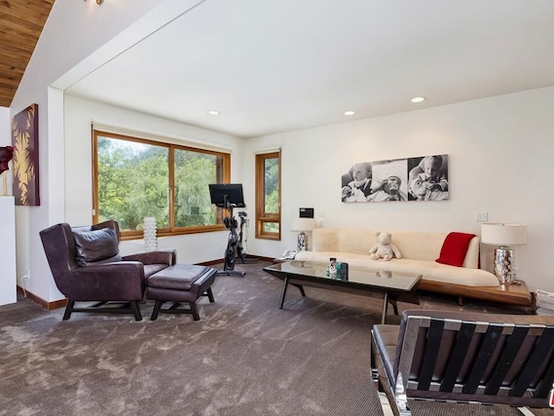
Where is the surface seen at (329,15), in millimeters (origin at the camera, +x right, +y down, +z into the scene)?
(386, -1404, 2103)

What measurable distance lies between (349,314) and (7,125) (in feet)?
16.6

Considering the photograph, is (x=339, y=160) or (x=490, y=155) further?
(x=339, y=160)

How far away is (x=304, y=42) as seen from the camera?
2.46 metres

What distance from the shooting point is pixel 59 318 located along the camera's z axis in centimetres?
305

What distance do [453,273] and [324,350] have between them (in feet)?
6.53

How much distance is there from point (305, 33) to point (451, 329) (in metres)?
2.29

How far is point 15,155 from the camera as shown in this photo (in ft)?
12.5

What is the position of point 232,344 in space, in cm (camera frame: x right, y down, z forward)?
(-37, 113, 242)

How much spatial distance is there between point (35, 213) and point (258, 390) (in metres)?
3.36

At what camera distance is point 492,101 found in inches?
145

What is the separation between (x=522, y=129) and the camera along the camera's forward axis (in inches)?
138

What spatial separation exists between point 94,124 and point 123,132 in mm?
388

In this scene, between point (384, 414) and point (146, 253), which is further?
point (146, 253)

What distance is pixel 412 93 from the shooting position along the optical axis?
3.56 metres

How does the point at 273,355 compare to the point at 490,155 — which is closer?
the point at 273,355

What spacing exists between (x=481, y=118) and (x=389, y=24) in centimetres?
242

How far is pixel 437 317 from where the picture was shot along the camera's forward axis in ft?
3.76

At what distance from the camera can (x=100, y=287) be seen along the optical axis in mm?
2925

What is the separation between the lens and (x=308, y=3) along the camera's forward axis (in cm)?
199

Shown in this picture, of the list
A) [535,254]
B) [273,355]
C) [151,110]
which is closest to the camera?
[273,355]

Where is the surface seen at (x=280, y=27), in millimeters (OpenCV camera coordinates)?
(34, -1411, 2273)

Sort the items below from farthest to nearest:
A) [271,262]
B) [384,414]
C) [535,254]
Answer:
[271,262] > [535,254] > [384,414]
